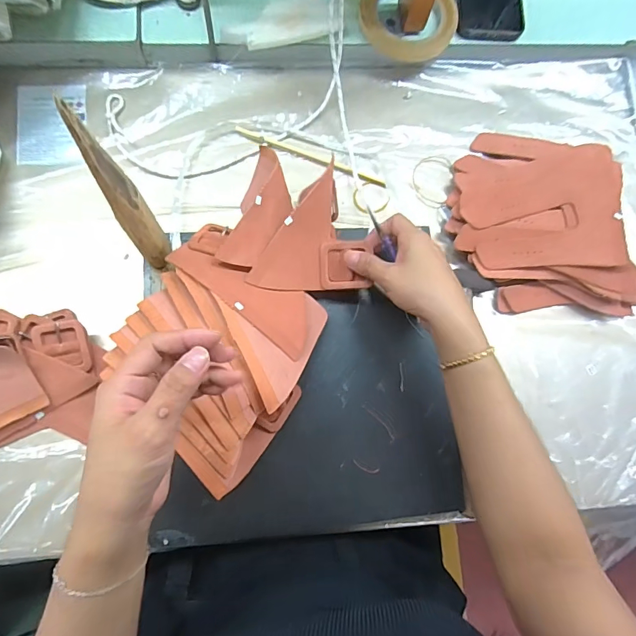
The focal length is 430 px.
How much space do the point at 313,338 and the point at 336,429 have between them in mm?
95

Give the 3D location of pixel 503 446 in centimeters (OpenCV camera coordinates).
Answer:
(14.9, 10.5, 34.1)

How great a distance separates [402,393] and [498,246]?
19.3 cm

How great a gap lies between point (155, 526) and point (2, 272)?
31.3 cm

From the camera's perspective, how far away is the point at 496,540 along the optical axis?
0.335 meters

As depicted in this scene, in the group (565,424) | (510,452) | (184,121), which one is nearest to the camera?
(510,452)

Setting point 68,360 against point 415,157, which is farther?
point 415,157

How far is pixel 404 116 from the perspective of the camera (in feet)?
1.765

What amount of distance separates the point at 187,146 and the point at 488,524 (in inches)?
19.00

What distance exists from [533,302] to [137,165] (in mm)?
467

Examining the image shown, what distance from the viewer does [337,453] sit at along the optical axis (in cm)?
41.7

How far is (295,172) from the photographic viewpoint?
50.5 cm

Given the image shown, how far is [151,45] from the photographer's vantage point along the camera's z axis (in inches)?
20.13

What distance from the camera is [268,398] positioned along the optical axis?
1.196ft

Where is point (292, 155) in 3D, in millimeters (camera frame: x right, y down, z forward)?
(-31, -184, 508)

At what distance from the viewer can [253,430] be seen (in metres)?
0.404

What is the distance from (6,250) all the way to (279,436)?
1.161 feet

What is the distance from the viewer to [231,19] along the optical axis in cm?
50.5

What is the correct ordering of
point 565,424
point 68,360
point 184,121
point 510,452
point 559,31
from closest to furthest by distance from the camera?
point 510,452
point 68,360
point 565,424
point 184,121
point 559,31

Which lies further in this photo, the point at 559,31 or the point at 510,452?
the point at 559,31

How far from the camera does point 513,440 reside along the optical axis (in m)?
0.337

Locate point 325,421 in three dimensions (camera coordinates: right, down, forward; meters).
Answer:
(0.006, 0.105, 0.422)

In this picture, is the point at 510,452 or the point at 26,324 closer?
the point at 510,452
